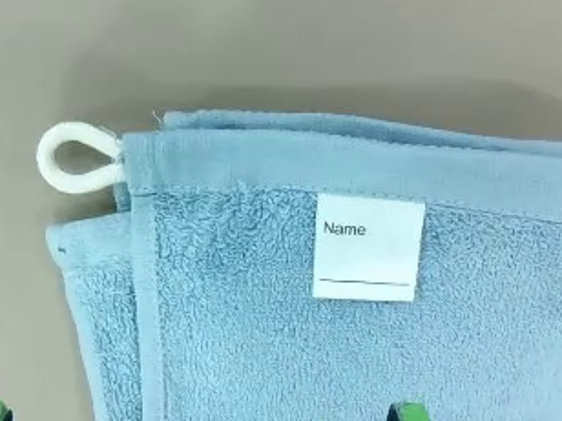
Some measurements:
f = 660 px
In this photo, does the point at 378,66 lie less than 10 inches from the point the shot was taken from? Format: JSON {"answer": true}
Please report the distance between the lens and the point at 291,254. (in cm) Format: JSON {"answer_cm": 19.4}
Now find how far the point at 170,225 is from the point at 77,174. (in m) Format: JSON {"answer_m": 0.039}
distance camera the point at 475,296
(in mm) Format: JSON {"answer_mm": 200}
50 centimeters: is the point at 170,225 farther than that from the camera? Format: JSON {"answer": false}
